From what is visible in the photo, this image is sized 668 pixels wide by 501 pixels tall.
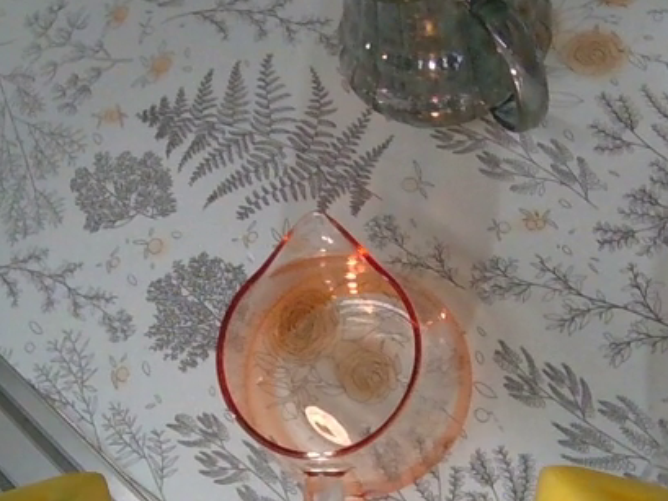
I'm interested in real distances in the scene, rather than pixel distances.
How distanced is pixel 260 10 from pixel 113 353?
222 millimetres

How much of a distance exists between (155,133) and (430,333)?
203 millimetres

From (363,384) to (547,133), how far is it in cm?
15.5

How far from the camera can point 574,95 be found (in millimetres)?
326

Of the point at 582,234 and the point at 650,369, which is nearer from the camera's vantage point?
the point at 650,369

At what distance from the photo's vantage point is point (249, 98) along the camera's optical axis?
372mm

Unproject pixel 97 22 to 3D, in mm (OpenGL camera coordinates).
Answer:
(-159, 153, -423)

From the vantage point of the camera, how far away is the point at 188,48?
396mm

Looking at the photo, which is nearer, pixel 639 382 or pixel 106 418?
pixel 639 382

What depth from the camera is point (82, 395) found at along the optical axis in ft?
1.098

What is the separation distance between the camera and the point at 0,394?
0.347 metres

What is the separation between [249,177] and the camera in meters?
0.355

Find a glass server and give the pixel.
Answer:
(433, 38)

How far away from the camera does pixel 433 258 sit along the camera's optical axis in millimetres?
315

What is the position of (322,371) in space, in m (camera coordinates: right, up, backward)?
(-0.006, -0.059, -0.309)

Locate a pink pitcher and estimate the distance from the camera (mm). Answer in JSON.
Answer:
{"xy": [335, 363], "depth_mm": 309}

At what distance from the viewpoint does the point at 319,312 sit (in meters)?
0.319

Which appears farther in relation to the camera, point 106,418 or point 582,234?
point 106,418

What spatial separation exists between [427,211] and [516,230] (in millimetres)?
45
